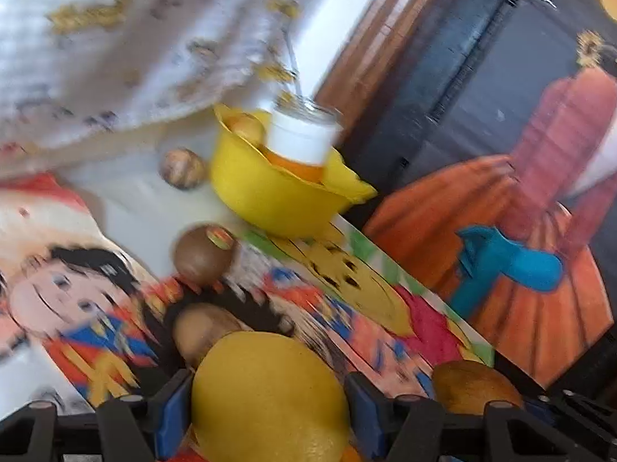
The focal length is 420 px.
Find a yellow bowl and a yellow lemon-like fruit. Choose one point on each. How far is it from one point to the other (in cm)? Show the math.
Yellow bowl: pixel (290, 207), depth ≈ 45.9 cm
Yellow lemon-like fruit: pixel (268, 405), depth ≈ 11.6 cm
Offset across the image ≈ 11.9 cm
Depth offset = 45.9 - 11.6 = 34.3 cm
Total distance = √(offset across the image² + depth offset²) = √(11.9² + 34.3²) = 36.3 cm
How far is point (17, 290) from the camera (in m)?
0.259
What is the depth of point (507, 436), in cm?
7.5
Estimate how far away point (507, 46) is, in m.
0.618
